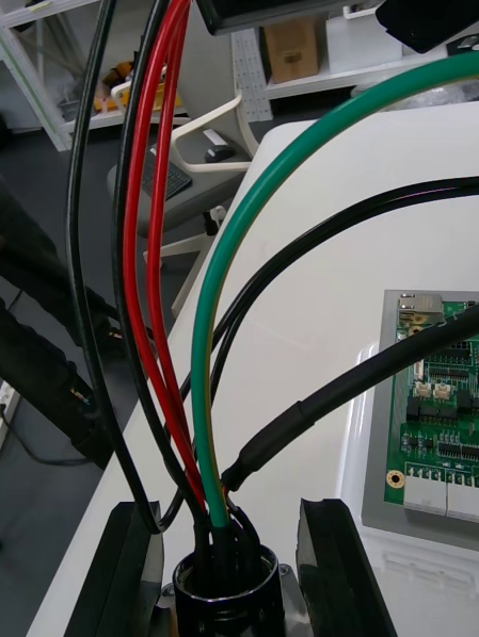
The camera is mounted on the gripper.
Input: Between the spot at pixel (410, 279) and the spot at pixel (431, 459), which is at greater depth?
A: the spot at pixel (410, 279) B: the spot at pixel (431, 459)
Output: A
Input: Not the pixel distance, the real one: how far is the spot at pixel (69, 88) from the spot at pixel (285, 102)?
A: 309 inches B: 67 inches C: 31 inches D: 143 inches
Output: B
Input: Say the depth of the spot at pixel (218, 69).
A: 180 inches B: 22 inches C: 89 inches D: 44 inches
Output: D
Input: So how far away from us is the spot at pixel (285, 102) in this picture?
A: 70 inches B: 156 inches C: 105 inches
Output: C
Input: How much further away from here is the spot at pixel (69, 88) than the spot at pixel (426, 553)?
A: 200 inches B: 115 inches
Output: B
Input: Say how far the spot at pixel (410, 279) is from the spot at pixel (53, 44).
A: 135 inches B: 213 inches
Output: A
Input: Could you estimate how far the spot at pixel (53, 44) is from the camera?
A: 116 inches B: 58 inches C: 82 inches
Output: A
